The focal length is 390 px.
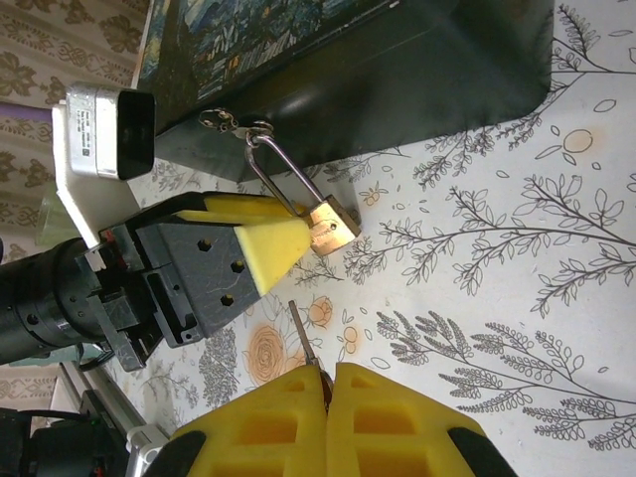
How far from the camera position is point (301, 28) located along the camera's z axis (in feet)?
0.42

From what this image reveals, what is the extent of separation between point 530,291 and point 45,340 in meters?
0.23

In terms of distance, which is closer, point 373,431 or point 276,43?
point 373,431

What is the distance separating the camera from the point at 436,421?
0.213 ft

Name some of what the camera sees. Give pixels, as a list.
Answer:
- thin dark metal key [301, 333]

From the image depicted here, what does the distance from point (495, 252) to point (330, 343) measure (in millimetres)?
99

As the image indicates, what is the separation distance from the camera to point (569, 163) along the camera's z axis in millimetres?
139

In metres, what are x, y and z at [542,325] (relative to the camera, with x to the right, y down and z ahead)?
(0.079, 0.031, 0.137)

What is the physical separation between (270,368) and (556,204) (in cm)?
18.2

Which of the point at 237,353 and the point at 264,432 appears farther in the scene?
the point at 237,353

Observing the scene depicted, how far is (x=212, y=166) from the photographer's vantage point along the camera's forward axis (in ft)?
0.91

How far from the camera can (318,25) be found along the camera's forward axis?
0.12 meters

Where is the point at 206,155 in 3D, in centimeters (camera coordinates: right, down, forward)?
(-7.4, -5.3, 25.0)

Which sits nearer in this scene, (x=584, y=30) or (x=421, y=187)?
(x=584, y=30)

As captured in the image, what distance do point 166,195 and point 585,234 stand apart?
15.74 inches

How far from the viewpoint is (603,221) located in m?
0.13

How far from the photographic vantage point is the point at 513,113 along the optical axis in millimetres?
153

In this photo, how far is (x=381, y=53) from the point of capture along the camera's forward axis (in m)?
0.12
